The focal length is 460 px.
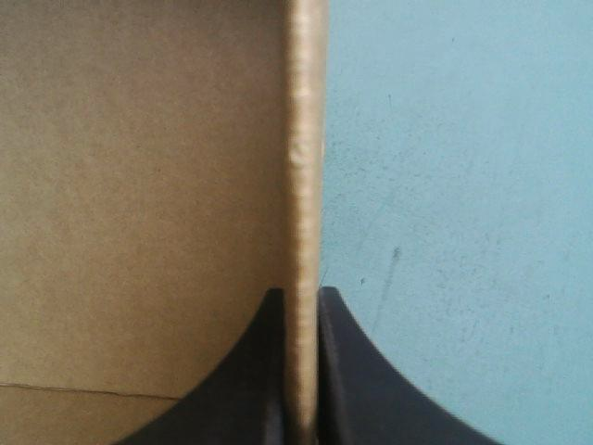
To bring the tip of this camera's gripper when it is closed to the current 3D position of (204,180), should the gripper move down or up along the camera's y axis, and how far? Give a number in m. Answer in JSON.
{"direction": "up", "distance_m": 0.040}

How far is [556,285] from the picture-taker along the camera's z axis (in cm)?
39.0

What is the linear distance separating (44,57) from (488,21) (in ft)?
1.349

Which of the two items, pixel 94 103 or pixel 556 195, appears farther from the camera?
pixel 556 195

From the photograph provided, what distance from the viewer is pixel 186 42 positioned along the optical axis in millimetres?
160

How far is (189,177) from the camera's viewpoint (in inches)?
6.63

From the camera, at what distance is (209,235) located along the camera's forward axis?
0.559ft

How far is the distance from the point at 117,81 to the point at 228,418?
13.4 cm

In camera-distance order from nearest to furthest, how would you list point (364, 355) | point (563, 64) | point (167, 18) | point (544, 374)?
point (364, 355), point (167, 18), point (544, 374), point (563, 64)

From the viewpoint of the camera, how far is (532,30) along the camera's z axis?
1.457ft

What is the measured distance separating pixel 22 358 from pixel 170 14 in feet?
0.476

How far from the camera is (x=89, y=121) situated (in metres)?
0.167

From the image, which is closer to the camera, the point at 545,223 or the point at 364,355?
the point at 364,355

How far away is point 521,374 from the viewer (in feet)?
1.221

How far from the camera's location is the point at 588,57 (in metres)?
0.441

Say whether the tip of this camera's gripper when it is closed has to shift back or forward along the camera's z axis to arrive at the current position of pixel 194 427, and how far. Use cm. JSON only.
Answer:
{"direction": "back", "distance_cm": 6.0}

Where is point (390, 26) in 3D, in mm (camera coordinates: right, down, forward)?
(90, -166, 438)

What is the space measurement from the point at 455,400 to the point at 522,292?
0.106 m

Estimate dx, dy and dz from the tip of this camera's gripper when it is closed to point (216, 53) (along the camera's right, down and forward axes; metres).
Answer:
(-0.029, -0.084, 0.038)

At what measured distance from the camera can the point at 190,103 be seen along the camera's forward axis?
164 millimetres

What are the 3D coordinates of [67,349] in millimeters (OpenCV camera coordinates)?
(-90, 58, 182)

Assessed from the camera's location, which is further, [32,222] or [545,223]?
[545,223]

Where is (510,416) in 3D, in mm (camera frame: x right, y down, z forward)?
(169, 170, 365)

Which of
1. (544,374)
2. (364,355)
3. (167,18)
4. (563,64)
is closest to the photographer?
(364,355)

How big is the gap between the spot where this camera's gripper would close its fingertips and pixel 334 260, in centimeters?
26.6

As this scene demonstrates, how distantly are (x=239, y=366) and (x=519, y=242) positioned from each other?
37.5cm

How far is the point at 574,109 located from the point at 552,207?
99 millimetres
